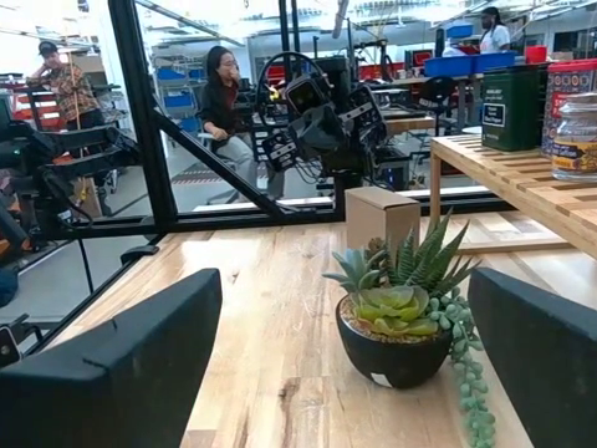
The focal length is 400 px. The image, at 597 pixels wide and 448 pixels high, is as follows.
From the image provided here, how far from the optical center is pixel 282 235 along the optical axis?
711 millimetres

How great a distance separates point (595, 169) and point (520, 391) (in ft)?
0.837

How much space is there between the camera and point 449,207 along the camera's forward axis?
734mm

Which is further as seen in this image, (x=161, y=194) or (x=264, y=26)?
(x=264, y=26)

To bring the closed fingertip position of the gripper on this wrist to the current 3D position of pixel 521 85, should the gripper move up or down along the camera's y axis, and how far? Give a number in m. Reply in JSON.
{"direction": "up", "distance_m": 0.148}

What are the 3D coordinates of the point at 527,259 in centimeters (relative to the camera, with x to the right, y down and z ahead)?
(31.3, 4.8, 53.7)

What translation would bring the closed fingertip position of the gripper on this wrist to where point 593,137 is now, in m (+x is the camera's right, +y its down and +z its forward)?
(0.187, -0.077, 0.157)

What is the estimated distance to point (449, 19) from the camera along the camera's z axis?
328.8 centimetres

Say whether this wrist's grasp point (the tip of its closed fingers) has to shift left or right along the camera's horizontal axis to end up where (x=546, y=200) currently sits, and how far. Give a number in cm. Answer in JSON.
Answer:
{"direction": "right", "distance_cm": 14.5}

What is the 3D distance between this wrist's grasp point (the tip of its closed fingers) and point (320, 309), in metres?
0.373

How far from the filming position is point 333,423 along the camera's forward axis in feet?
1.025

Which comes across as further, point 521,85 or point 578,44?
point 578,44

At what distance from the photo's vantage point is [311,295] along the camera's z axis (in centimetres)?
50.3

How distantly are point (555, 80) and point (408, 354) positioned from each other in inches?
10.42

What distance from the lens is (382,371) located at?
32.4 cm

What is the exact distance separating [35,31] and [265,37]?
6.891ft

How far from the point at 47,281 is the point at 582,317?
3.490m

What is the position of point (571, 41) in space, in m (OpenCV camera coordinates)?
(2.468, -1.647, 3.542)

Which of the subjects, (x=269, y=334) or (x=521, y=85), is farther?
(x=269, y=334)

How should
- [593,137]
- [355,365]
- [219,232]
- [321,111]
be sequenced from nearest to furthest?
[593,137] → [355,365] → [321,111] → [219,232]

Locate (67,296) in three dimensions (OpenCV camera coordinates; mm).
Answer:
(-1543, 487, 2719)

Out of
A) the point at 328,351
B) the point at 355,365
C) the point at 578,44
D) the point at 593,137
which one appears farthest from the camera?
the point at 578,44

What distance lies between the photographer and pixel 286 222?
2.535 feet

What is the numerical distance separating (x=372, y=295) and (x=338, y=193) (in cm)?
43.0

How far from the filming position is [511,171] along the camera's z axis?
1.062 ft

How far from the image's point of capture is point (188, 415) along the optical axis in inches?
3.46

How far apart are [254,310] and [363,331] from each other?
0.197 meters
